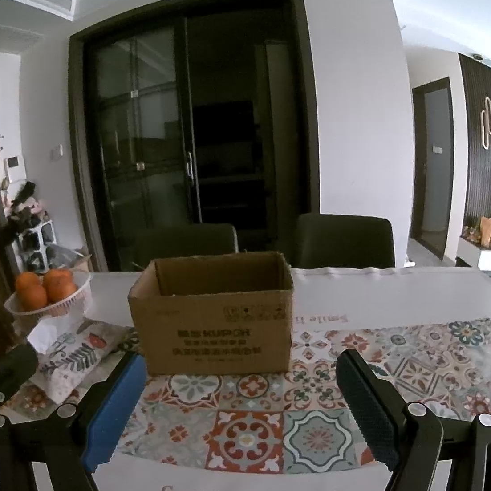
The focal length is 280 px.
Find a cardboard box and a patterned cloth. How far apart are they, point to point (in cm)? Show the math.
Cardboard box: pixel (204, 314), depth ~ 36.6 cm
Patterned cloth: pixel (291, 421), depth ~ 32.8 cm
Difference in the image plane ~ 18.4 cm
Depth difference = 36.6 - 32.8 = 3.8 cm
Straight-line distance = sqrt(difference in the image plane**2 + depth difference**2) = sqrt(18.4**2 + 3.8**2) = 18.8 cm
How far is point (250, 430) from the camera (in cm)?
32.0
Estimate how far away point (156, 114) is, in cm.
142.8
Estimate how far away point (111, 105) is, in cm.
140.7
